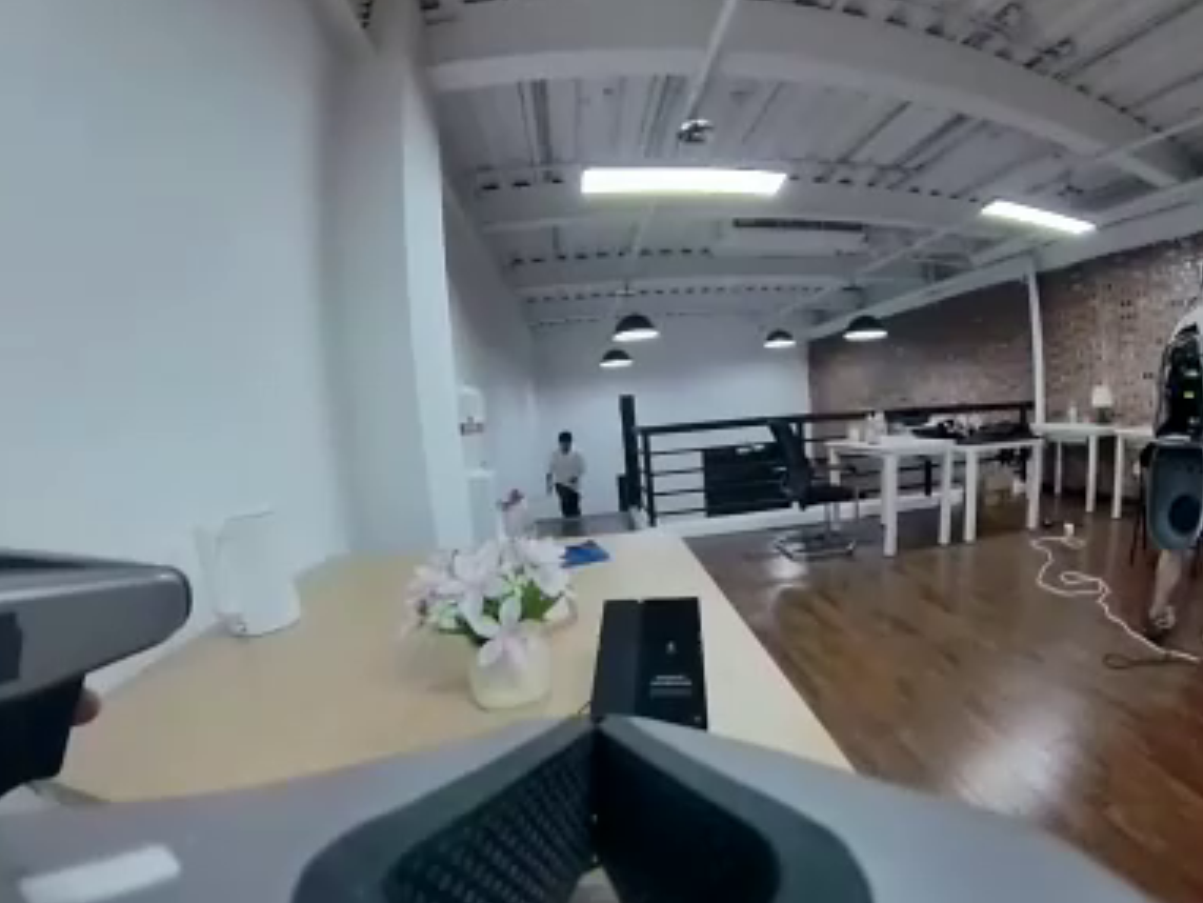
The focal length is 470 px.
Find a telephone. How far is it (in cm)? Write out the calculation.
Pixel: (655, 658)
Edges: (595, 663), (702, 663)
Size in pixels = 702 - 595 = 107 px
Physical size ≈ 11.4 cm
Distance from the camera = focal length * physical size / size in pixels = 470 * 11.4 / 107 = 50.1 cm
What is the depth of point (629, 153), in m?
3.015
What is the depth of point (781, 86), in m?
2.222
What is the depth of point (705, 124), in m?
1.911
